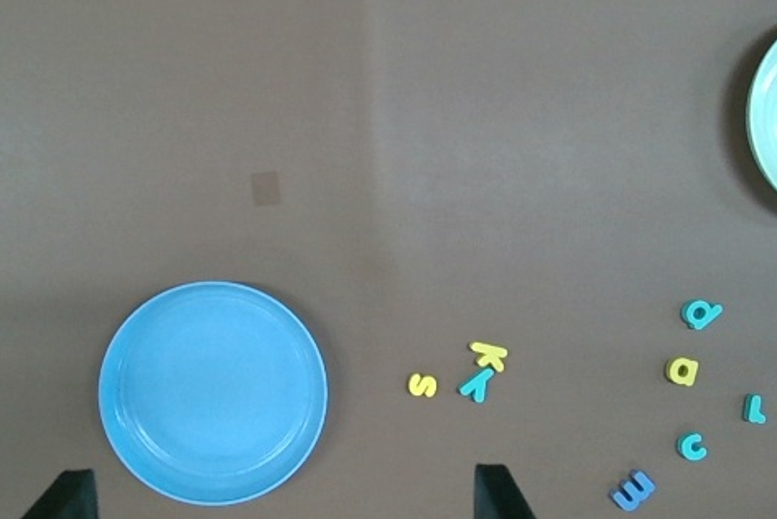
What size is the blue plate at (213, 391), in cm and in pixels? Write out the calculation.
Real size ≈ 20.1 cm
Edges: (97, 393), (328, 393)
Size in the image = 328 - 97 = 231 px
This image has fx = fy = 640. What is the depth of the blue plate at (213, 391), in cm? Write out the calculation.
Distance = focal length * real size / size in the image = 640 * 20.1 / 231 = 55.7 cm
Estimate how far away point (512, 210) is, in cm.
58.1
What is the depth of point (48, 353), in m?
0.572
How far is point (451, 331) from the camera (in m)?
0.583
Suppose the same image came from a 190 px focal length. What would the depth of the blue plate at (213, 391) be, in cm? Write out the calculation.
Distance = focal length * real size / size in the image = 190 * 20.1 / 231 = 16.5 cm
